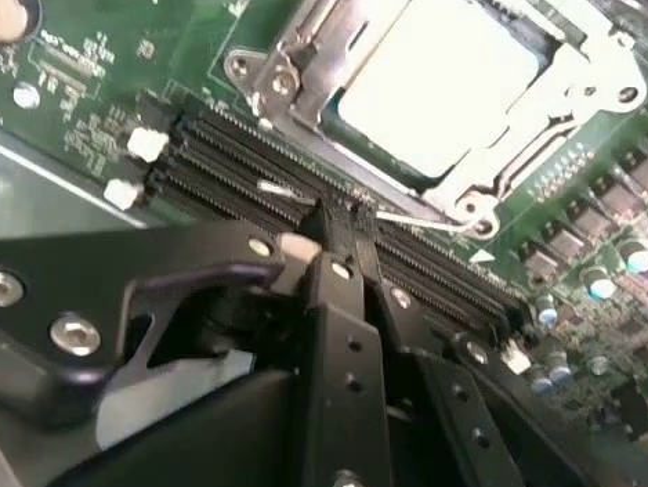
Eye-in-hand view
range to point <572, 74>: 14.8 centimeters
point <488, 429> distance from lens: 8.8 centimeters
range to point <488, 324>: 20.6 centimeters
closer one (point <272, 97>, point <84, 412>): point <84, 412>
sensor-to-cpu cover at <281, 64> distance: 15.3 centimeters
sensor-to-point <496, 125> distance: 15.7 centimeters
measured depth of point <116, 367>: 6.8 centimeters
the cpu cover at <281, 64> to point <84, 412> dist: 11.2 centimeters
